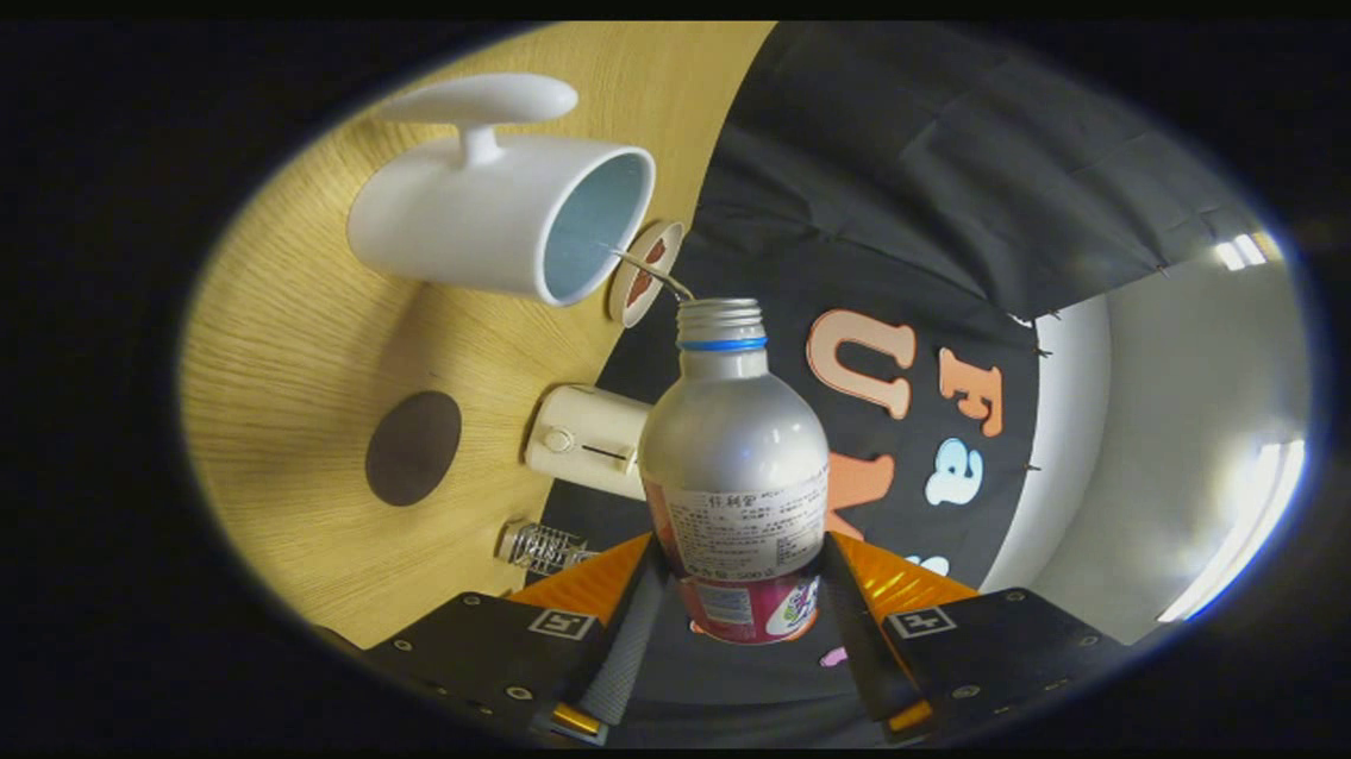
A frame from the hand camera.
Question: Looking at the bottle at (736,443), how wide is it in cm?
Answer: about 5.6 cm

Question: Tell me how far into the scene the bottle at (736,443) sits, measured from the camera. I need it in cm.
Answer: about 10.3 cm

